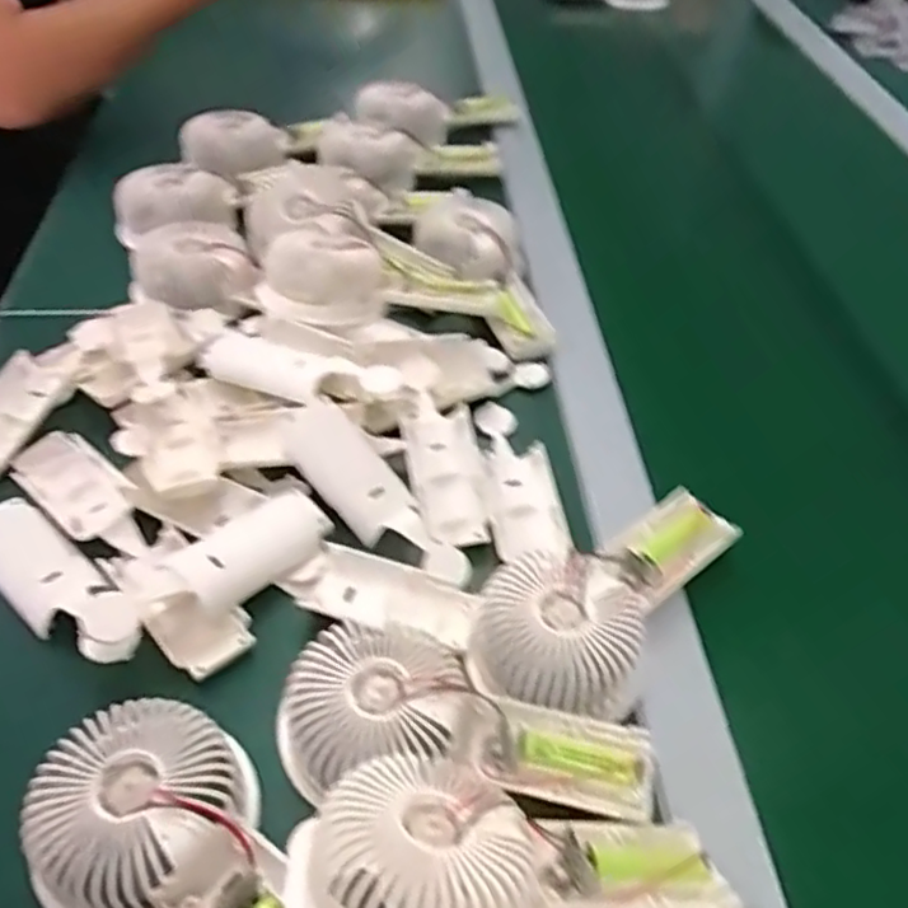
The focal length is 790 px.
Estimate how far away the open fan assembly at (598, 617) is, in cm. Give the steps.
Edge pixels: (680, 487), (541, 706)
Actual size ≈ 13.2 cm
Size in pixels = √((680 − 541)² + (706 − 487)²) = 259 px
Depth = focal length × actual size / size in pixels = 790 × 13.2 / 259 = 40.3 cm
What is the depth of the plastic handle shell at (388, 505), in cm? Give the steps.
Edge pixels: (303, 406), (459, 588)
Actual size ≈ 13.5 cm
Size in pixels = √((459 − 303)² + (588 − 406)²) = 240 px
Depth = focal length × actual size / size in pixels = 790 × 13.5 / 240 = 44.4 cm
